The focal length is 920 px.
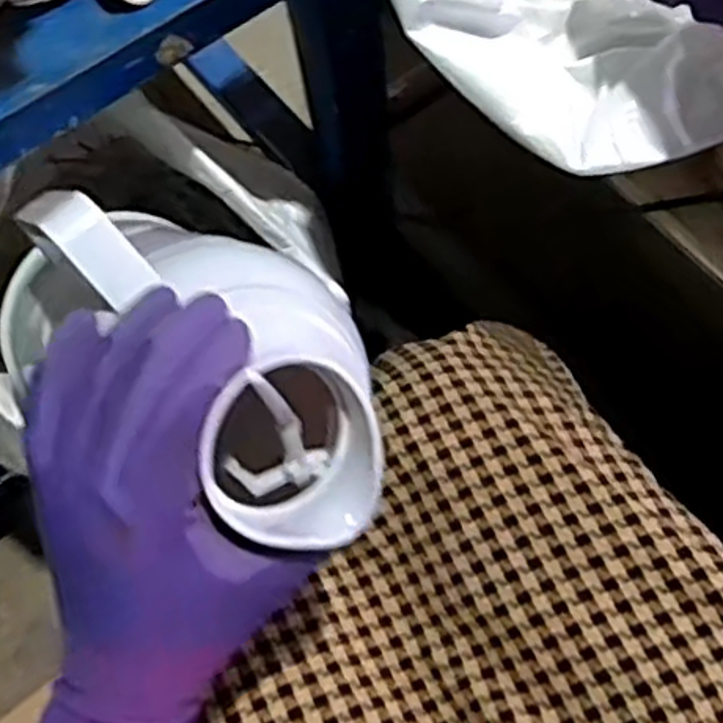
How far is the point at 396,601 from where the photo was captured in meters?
0.561

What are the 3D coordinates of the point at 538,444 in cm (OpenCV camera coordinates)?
(9.9, 4.1, 54.0)

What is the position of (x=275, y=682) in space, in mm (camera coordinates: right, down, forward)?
(-43, 156, 523)

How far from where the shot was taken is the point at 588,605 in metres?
0.507

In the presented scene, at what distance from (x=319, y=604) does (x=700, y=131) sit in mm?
343

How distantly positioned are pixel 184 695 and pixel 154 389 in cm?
11.8

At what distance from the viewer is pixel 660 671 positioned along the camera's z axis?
492 millimetres

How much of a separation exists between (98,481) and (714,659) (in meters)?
0.316

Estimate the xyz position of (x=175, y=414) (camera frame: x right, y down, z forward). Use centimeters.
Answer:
(-6.9, 1.6, 35.7)

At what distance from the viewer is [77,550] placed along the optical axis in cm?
37.2

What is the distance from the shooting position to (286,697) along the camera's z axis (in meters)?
0.521

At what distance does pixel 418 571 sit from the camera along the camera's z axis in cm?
55.4

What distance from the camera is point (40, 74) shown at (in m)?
0.541

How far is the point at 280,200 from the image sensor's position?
2.768 feet

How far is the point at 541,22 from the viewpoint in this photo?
0.564 meters

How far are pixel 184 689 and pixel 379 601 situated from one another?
0.187 meters
